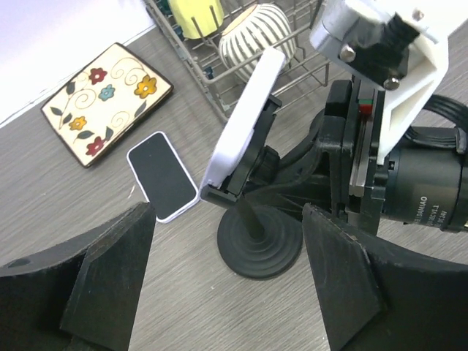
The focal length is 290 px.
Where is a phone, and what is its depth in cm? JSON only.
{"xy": [164, 180], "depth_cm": 43.8}
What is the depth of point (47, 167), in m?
0.524
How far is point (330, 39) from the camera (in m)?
0.110
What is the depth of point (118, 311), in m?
0.102
